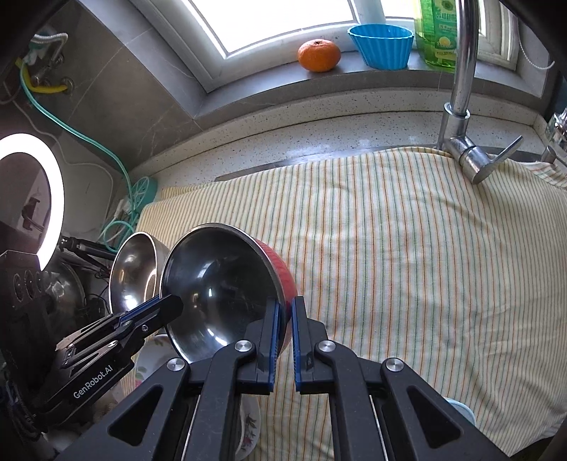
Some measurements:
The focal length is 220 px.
point column 404, row 310 distance to camera (mm)	188
depth of point column 376, row 138 (mm)	307
point column 169, row 386 z distance from camera (mm)	53
